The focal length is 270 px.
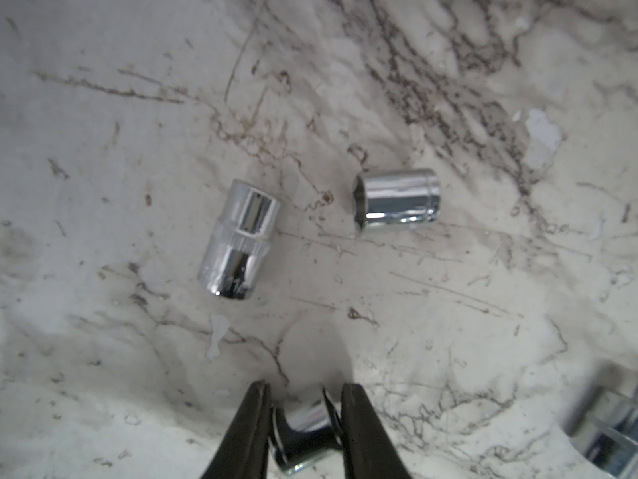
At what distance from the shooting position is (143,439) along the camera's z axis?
9.4 centimetres

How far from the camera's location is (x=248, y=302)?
0.293ft

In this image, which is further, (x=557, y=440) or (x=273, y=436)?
(x=557, y=440)

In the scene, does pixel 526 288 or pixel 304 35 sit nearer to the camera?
pixel 304 35

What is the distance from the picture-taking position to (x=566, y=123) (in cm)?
9.2

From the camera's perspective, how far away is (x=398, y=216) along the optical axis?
0.247 ft

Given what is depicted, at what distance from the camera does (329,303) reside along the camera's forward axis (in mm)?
93

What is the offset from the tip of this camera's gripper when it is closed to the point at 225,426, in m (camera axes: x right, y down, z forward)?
(-0.029, 0.013, 0.002)

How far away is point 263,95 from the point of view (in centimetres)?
7.9

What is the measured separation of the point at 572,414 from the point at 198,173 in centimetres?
16.8

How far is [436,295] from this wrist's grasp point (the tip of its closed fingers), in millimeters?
57

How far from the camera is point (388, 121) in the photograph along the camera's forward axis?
85 mm

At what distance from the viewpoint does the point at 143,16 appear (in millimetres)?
72

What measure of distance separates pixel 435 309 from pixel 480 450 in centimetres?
6.4

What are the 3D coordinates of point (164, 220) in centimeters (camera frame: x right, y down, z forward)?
(-4.8, -0.5, 8.1)

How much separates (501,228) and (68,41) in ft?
0.464

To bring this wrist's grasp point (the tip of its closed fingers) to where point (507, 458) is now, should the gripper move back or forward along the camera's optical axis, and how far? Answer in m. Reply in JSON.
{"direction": "forward", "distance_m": 0.021}

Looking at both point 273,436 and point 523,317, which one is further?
point 523,317

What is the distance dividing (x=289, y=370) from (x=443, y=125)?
92 millimetres

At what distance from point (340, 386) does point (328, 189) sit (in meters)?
0.067

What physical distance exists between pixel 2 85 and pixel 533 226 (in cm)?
16.8

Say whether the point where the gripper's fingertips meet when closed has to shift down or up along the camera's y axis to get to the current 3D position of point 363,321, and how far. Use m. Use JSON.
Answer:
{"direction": "up", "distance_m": 0.025}

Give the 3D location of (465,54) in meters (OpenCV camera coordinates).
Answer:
(0.044, -0.052, 0.084)

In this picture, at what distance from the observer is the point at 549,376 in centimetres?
11.0

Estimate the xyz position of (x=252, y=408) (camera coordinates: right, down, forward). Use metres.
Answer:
(-0.020, 0.047, 0.078)
